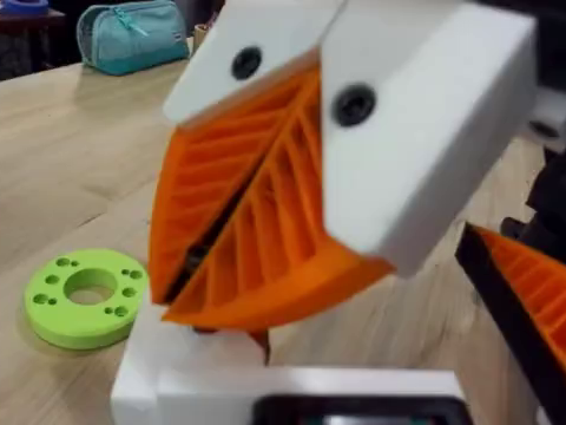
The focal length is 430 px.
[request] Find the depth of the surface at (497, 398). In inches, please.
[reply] Its depth is about 13.3in.
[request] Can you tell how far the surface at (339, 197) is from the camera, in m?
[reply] It's roughly 0.108m from the lens.
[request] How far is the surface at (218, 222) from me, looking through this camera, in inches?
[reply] Estimated at 5.6in.
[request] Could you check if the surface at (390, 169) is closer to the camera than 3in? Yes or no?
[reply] no
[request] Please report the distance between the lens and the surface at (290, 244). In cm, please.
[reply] The depth is 12.0cm.
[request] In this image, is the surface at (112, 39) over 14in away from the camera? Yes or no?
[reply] yes
